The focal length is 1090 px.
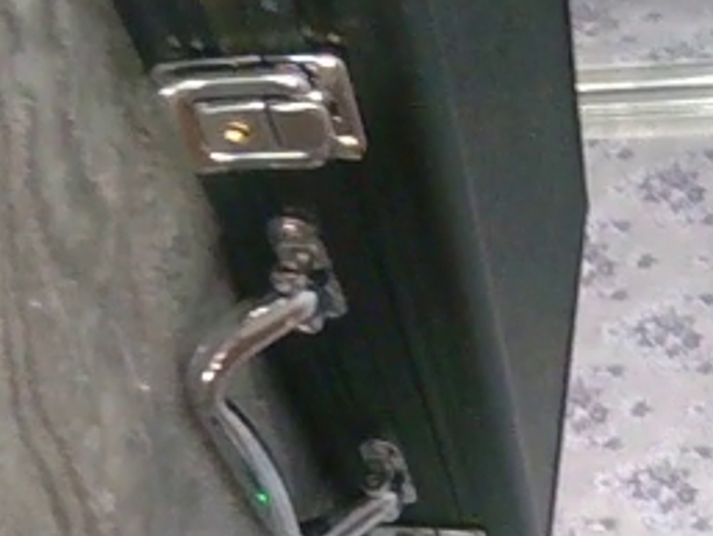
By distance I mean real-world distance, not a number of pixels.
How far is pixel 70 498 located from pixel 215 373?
0.169 feet

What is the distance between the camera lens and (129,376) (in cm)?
23.6

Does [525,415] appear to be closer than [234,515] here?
No

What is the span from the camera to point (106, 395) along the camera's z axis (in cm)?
22.8

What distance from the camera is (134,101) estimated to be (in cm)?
24.2

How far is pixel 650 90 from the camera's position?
87.4cm

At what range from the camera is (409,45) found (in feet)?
0.713

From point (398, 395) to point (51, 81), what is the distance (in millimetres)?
135

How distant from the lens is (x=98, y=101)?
0.747 ft

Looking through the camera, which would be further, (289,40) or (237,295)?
(237,295)

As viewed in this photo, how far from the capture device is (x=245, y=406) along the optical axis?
297mm

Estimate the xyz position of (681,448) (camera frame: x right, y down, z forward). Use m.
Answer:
(0.235, 0.131, 0.787)

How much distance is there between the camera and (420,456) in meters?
0.324

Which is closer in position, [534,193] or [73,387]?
[73,387]

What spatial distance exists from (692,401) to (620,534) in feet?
0.364

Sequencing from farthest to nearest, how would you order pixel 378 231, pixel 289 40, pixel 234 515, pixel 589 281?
pixel 589 281, pixel 234 515, pixel 378 231, pixel 289 40

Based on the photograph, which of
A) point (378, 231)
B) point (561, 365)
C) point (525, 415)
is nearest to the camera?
point (378, 231)

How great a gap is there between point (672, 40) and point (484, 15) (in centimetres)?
60.9

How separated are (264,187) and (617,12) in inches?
24.16

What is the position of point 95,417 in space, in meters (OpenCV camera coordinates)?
(-0.054, 0.031, 0.223)

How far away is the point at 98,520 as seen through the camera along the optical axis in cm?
22.3

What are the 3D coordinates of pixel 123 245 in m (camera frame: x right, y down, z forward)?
(-0.051, -0.005, 0.237)

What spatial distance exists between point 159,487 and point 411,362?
0.252 ft
